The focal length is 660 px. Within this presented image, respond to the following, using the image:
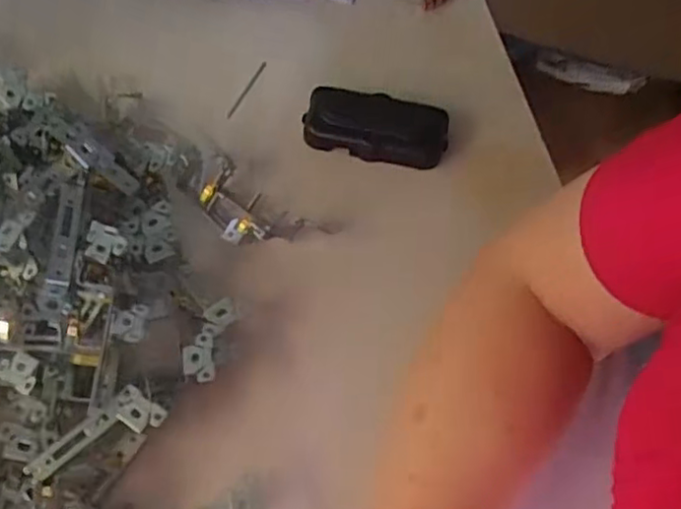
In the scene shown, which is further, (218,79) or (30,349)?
(218,79)

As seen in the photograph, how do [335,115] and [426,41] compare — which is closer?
[335,115]

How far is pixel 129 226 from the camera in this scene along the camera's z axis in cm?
44.9

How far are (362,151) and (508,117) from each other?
0.394 ft

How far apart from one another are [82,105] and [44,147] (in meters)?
0.109

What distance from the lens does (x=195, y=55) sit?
0.627 meters

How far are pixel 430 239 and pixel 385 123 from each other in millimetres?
95

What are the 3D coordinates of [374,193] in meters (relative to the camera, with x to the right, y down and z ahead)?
(0.026, -0.046, 0.492)

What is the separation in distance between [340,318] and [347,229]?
2.76 inches

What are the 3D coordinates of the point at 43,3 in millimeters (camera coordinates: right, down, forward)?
(-263, -223, 583)

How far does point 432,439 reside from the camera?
1.182 ft

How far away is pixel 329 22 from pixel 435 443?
384mm

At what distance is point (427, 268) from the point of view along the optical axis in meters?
0.466

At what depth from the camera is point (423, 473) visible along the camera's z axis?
35.6 centimetres

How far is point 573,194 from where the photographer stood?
1.237 ft

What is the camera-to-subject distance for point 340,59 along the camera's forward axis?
23.69 inches

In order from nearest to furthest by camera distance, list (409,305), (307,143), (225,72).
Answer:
(409,305) < (307,143) < (225,72)

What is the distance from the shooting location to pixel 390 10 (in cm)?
57.1

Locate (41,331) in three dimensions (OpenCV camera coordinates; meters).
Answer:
(-0.183, 0.047, 0.401)

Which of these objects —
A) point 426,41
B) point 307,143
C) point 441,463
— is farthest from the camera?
point 426,41

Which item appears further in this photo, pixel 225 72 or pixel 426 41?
pixel 225 72

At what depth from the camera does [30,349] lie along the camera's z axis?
0.396m

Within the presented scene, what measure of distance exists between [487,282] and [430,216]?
11.5cm
